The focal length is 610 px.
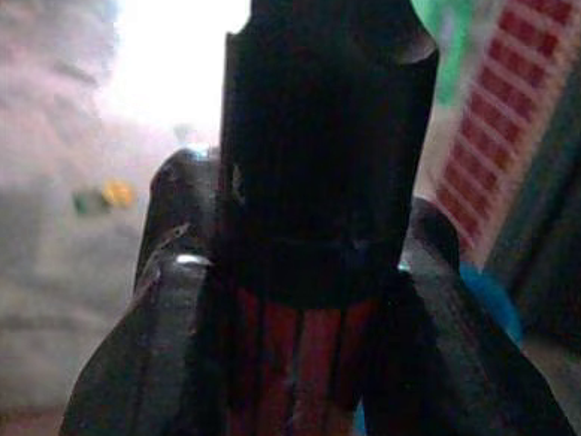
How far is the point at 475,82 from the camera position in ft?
3.677

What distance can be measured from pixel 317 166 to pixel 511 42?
1.064 metres

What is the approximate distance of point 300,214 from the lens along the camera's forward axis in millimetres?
68

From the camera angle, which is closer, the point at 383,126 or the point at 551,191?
the point at 383,126

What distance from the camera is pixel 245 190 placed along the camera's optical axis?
6.9 cm

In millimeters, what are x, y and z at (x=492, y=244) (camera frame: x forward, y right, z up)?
(1138, 365, -48)

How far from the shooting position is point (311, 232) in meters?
0.068

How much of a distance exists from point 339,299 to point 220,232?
0.017m

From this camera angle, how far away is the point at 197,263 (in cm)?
7.9

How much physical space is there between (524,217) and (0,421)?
3.129 feet

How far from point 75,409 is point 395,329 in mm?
40

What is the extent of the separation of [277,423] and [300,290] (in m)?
0.023

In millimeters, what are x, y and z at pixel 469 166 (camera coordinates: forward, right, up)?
(1155, 331, 96)

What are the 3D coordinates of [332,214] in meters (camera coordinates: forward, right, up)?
(0.068, 0.005, 0.000)

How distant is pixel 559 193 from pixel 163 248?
1111 mm

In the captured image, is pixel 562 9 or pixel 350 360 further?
pixel 562 9

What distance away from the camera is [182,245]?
0.084 metres

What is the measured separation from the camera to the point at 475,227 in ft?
3.768

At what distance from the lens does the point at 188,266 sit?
79mm

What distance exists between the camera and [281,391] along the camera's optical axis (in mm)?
80

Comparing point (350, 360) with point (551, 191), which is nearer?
point (350, 360)
